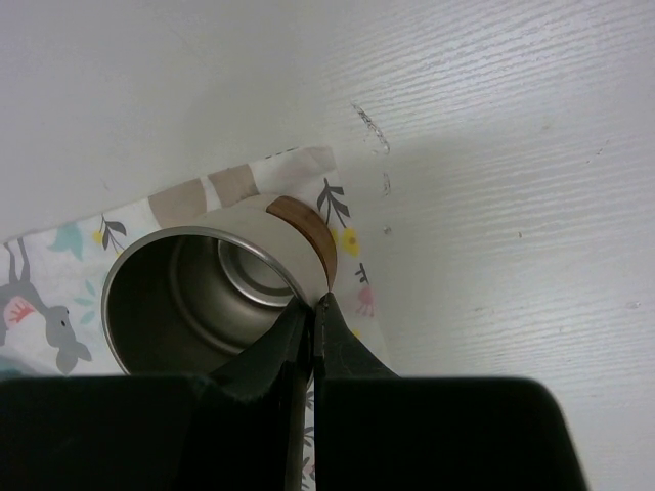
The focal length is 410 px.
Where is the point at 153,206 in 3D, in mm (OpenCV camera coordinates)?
(-98, -24, 224)

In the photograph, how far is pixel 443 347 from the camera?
21.1 cm

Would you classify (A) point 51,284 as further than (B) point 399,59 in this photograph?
Yes

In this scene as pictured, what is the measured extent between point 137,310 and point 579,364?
0.206 meters

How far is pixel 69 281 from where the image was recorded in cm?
25.1

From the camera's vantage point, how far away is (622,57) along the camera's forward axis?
0.161 metres

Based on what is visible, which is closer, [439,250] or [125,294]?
[125,294]

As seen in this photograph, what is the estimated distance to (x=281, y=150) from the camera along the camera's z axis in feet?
0.658

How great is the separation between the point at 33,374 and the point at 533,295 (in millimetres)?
325

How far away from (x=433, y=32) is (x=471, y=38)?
1.6 cm

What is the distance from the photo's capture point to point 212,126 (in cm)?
20.5

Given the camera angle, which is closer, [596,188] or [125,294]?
[125,294]

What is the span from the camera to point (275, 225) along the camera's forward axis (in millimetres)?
162

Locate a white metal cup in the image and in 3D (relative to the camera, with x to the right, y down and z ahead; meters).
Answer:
(206, 287), at (-0.058, 0.019, 0.191)

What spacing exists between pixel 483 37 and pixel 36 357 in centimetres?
33.0

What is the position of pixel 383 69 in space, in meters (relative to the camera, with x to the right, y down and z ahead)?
(0.024, -0.081, 0.181)

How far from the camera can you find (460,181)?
0.187m

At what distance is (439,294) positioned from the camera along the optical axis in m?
0.204
